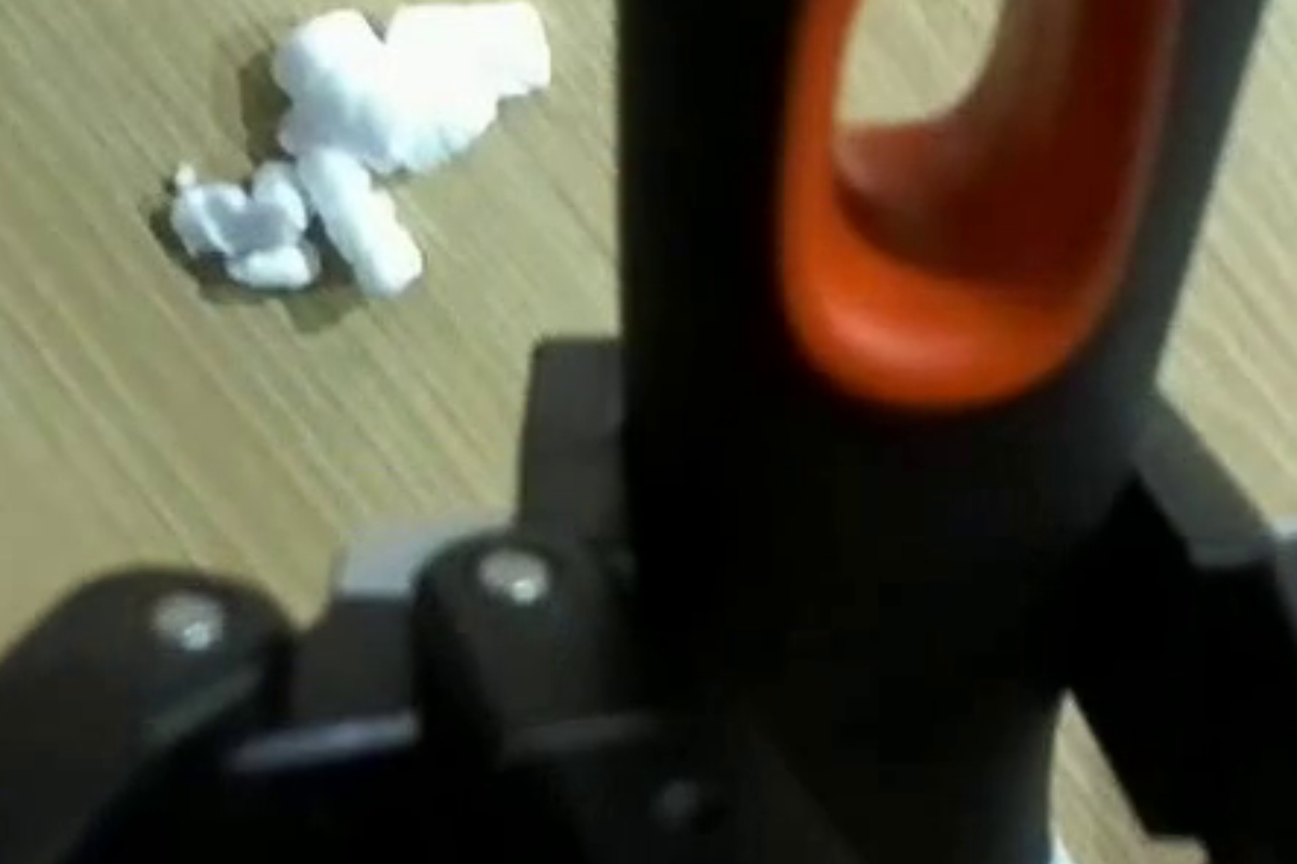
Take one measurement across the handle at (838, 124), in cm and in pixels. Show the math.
True size ~ 3.4 cm
Opposite edges: (618, 64), (1200, 223)
Size in pixels = sqrt((1200 - 618)**2 + (223 - 64)**2) = 603 px
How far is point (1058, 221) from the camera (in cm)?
12.2
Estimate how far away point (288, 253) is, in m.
0.407
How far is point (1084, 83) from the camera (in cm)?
11.6
